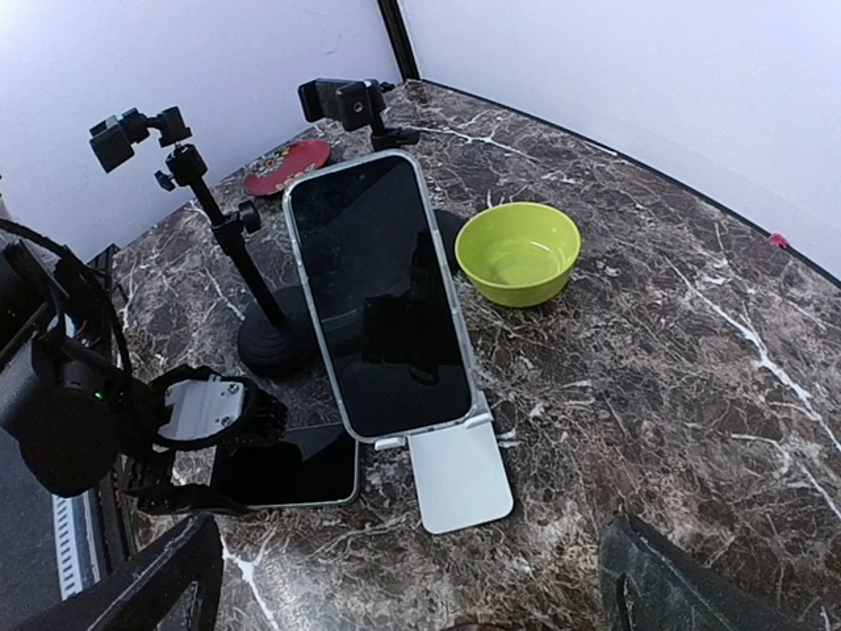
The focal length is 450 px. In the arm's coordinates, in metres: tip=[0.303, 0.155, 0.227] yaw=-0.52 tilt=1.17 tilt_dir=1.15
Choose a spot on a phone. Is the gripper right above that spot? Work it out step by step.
Phone: pixel (310, 469)
Going straight down, the gripper lands at: (489, 606)
Gap right in the picture ≈ -0.137 m
Gap up in the picture ≈ 0.114 m
Picture right, in the arm's axes = (cos(yaw), sin(yaw)) = (cos(-0.52), sin(-0.52)) = (0.868, -0.497)
Picture up, in the arm's axes = (-sin(yaw), cos(yaw)) = (0.497, 0.868)
Move = gap right × picture right + gap up × picture up = -0.137 × (0.868, -0.497) + 0.114 × (0.497, 0.868) = (-0.062, 0.167) m
Goal = tip + move = (0.303, 0.155) + (-0.062, 0.167) = (0.241, 0.322) m
Distance to move = √((-0.062)² + 0.167²) = 0.178 m
Lined up (within 0.02 m)? 0.178 ≥ 0.02, so no
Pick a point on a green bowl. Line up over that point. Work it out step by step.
Green bowl: pixel (518, 249)
Going straight down, the gripper lands at: (489, 606)
Gap right in the picture ≈ 0.063 m
Gap up in the picture ≈ 0.314 m
Picture right, in the arm's axes = (cos(yaw), sin(yaw)) = (cos(-0.52), sin(-0.52)) = (0.868, -0.497)
Picture up, in the arm's axes = (-sin(yaw), cos(yaw)) = (0.497, 0.868)
Move = gap right × picture right + gap up × picture up = 0.063 × (0.868, -0.497) + 0.314 × (0.497, 0.868) = (0.211, 0.241) m
Goal = tip + move = (0.303, 0.155) + (0.211, 0.241) = (0.514, 0.396) m
Distance to move = √(0.211² + 0.241²) = 0.320 m
Already lined up (within 0.02 m)? 0.320 ≥ 0.02, so no
